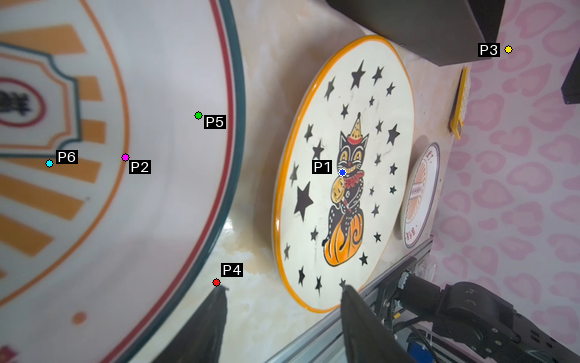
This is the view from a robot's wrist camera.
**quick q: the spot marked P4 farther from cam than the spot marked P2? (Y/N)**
Y.

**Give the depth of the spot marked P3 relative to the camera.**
About 52.9 cm from the camera.

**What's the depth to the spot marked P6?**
Roughly 6.6 cm.

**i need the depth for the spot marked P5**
8.4 cm or so.

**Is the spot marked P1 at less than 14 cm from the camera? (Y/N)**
N.

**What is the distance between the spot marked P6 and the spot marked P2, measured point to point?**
Close to 2.0 cm.

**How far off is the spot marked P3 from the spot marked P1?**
~71.2 cm

